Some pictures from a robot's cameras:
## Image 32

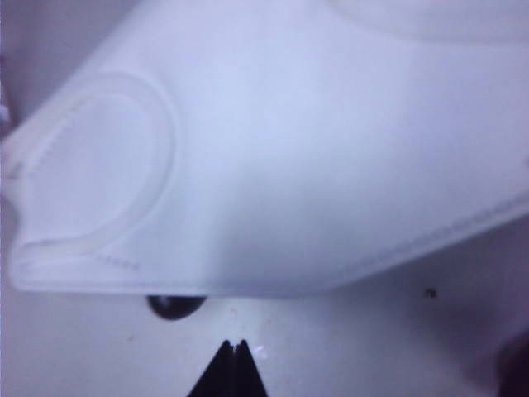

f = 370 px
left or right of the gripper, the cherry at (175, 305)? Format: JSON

{"result": "left"}

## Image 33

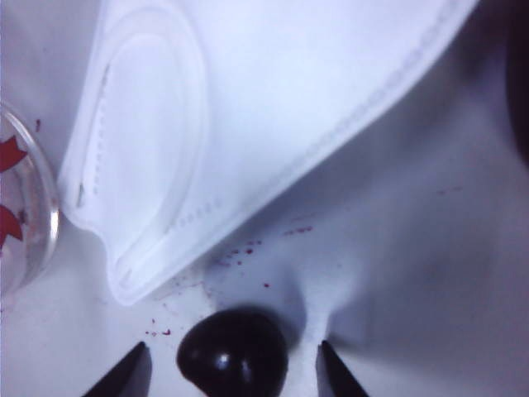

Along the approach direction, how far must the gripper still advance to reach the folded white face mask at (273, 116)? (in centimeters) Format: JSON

{"result_cm": 0.7}

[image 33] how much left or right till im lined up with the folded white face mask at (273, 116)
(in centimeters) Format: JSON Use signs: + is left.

{"left_cm": -1.0}

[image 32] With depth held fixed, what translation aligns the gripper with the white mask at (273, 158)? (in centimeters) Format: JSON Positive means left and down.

{"left_cm": -0.9, "down_cm": -3.1}

